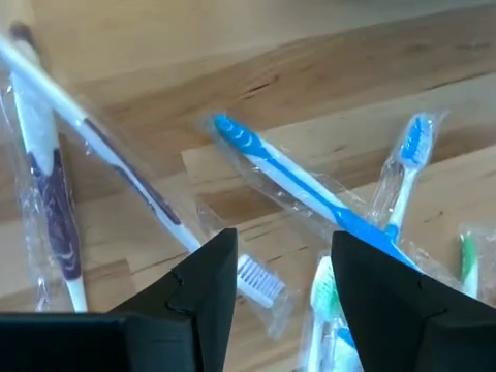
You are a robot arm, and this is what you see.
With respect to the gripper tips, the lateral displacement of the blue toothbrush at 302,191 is 0.017 metres to the right.
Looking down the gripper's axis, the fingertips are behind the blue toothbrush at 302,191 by 0.072 metres.
